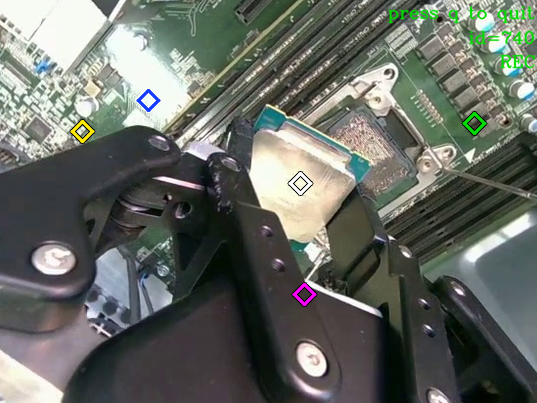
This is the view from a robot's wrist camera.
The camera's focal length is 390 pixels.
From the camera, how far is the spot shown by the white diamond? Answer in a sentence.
In camera coordinates, the spot shown by the white diamond has a depth of 14.4 cm.
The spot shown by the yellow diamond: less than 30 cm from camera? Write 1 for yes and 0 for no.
1
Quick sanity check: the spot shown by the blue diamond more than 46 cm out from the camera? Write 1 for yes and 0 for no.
0
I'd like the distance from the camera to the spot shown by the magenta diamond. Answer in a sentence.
From the viewpoint of this photo, the spot shown by the magenta diamond is 7.4 cm away.
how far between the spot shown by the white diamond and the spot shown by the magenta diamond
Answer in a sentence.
The segment joining the spot shown by the white diamond and the spot shown by the magenta diamond has a length of 7.4 cm.
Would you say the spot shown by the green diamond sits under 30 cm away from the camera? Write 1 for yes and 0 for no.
1
